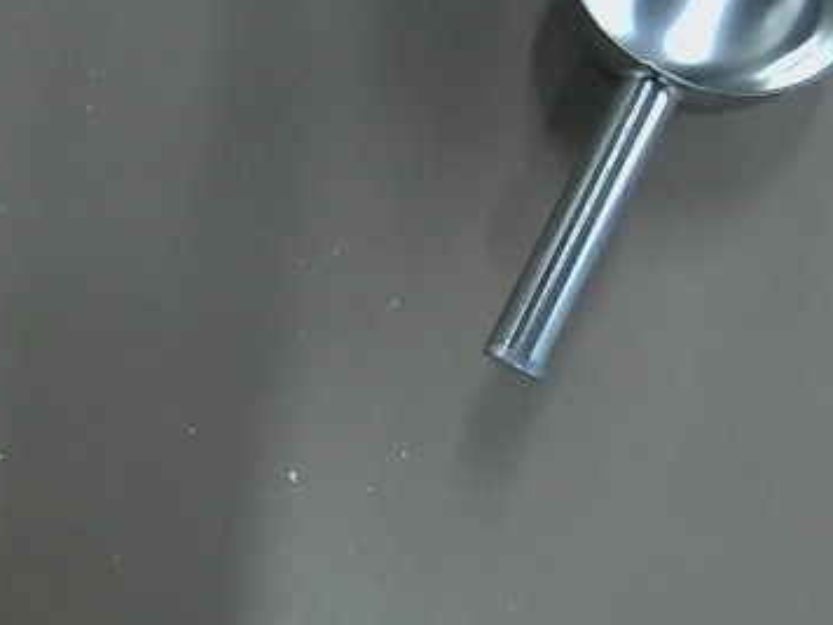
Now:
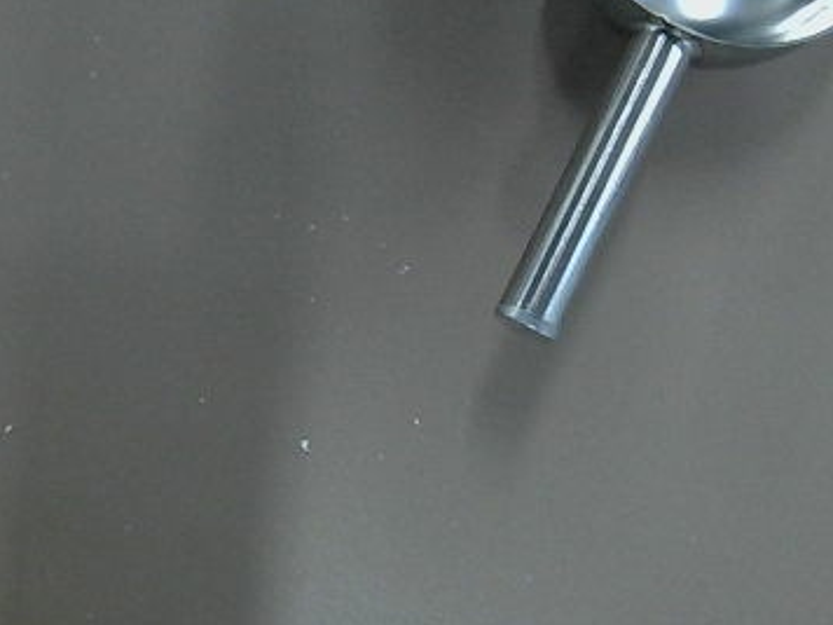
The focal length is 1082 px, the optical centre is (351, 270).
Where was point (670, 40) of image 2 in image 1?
[656, 87]
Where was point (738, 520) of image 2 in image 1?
[719, 556]
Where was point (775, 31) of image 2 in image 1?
[758, 78]
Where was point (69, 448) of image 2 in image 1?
[59, 477]
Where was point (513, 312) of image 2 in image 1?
[501, 351]
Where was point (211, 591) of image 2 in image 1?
[199, 620]
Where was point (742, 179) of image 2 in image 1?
[727, 219]
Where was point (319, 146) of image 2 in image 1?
[311, 181]
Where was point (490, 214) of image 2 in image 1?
[479, 250]
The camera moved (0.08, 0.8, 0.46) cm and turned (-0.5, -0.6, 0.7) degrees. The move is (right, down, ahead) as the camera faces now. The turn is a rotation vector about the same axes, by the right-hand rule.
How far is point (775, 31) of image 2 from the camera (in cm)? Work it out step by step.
In image 1: (758, 78)
Lens distortion: small
With the camera's turn undone = (758, 78) rotated by (0.5, 0.6, -0.7) degrees = (769, 62)
Shift in y = 62 - 31 = 31 px
Pixels from centre = 62 - 270 = -208 px
Depth = (focal length × move down - pixels from centre × move ahead) / shift = (1082 × 0.8 - (-208) × 0.46) / 31 = (865.6 - (-95.68)) / 31 = 961.28 / 31 = 31.0 cm
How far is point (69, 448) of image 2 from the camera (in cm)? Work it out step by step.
In image 1: (59, 477)
Lens distortion: small
With the camera's turn undone = (59, 477) rotated by (0.5, 0.6, -0.7) degrees = (74, 470)
Shift in y = 470 - 448 = 22 px
Pixels from centre = 470 - 270 = 200 px
Depth = (focal length × move down - pixels from centre × move ahead) / shift = (1082 × 0.8 - 200 × 0.46) / 22 = (865.6 - 92) / 22 = 773.6 / 22 = 35.2 cm
